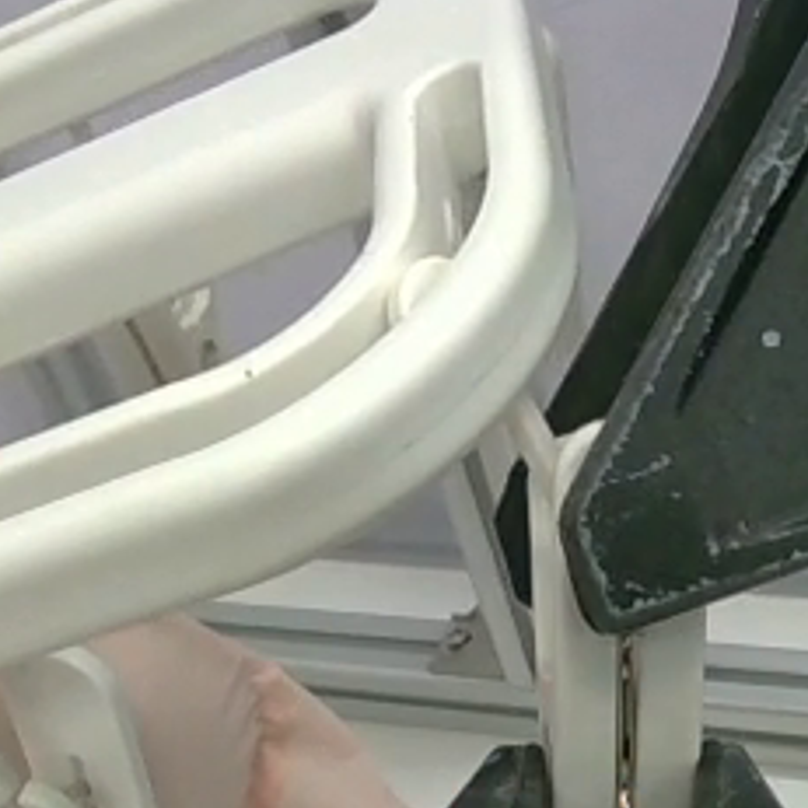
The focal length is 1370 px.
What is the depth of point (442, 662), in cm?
65.0
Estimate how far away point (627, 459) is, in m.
0.120
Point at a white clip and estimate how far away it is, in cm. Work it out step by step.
Pixel: (617, 701)
Endpoints: (541, 682), (702, 669)
Span in the image = √((702 - 541)² + (682 - 669)²) = 162 px
Actual span ≈ 1.5 cm
Depth = focal length · actual span / span in the image = 1370 · 1.5 / 162 = 12.7 cm
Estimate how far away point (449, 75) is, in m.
0.141
